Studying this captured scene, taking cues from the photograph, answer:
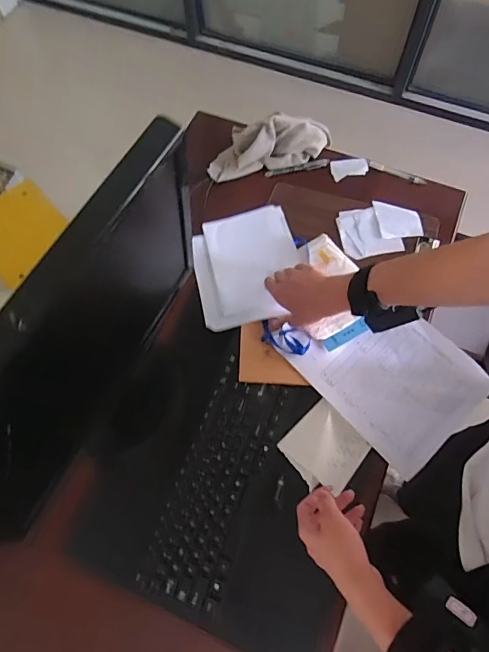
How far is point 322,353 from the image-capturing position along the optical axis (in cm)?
69.3

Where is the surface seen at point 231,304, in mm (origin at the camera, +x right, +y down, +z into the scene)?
(-22, -36, 730)

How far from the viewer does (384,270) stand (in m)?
0.487

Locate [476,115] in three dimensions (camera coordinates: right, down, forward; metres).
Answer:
(0.938, -0.851, 1.756)

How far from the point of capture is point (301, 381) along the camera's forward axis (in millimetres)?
680

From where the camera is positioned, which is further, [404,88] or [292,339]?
[404,88]

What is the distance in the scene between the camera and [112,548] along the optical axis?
1.905 ft

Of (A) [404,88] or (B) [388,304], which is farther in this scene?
(A) [404,88]

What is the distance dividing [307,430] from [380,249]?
1.153 ft

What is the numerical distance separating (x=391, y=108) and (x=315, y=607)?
192.7 cm

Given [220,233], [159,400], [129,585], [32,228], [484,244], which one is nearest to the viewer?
[484,244]

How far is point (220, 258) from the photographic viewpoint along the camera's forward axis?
0.798m

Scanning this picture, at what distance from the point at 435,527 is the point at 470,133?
1781mm

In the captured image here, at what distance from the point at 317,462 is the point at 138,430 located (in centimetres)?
27.0

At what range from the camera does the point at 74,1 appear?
2127mm

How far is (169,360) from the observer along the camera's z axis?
69.3 centimetres

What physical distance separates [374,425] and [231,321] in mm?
273

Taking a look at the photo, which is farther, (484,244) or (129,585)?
(129,585)

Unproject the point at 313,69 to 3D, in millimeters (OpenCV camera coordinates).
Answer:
(301, -1116, 1890)

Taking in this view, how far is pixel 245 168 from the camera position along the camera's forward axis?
34.38 inches

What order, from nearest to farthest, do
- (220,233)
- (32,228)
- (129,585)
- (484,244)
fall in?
(484,244) → (129,585) → (220,233) → (32,228)

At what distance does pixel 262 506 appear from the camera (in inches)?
24.33

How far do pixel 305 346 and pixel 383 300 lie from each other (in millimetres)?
198
